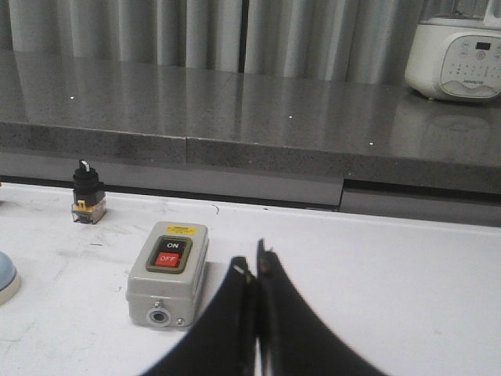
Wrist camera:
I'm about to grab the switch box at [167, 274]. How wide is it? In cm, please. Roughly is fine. around 7 cm
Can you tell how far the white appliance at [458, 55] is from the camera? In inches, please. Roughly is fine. around 31 in
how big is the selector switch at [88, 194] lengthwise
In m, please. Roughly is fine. around 0.07 m
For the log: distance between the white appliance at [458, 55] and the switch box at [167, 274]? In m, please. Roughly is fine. around 0.76 m
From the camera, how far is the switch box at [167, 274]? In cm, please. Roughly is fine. around 33 cm
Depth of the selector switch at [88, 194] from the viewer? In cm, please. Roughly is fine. around 47 cm
